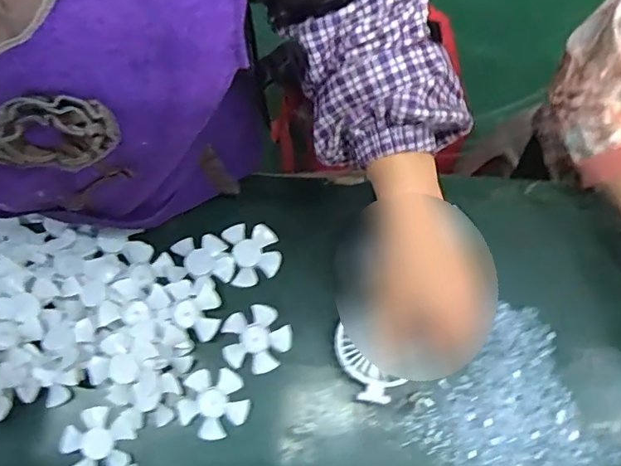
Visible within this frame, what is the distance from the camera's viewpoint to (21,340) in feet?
1.74

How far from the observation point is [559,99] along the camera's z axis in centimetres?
61.0

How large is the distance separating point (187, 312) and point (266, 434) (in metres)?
0.15

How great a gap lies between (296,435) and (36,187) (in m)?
0.34

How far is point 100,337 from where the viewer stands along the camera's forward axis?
54.1 centimetres

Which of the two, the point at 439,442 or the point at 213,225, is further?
the point at 213,225

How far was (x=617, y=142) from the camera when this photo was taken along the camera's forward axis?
578 mm

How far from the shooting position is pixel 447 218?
420 millimetres

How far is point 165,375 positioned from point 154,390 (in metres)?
0.02

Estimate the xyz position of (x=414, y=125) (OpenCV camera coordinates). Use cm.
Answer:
(7.4, -7.6, 40.5)

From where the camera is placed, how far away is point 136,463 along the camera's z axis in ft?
1.71

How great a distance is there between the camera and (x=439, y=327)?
1.341 feet

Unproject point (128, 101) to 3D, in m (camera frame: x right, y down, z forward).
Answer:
(-0.103, -0.073, 0.303)

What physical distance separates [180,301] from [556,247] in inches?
16.99

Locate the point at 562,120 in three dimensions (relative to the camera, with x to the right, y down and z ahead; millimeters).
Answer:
(271, -118, 613)

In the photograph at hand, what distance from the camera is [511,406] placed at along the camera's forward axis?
1.801 ft

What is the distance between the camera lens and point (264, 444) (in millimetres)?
532

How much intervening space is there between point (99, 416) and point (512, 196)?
531mm

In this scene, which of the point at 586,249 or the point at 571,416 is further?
the point at 586,249

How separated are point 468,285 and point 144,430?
0.35m

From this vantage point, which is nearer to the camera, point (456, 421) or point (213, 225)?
point (456, 421)
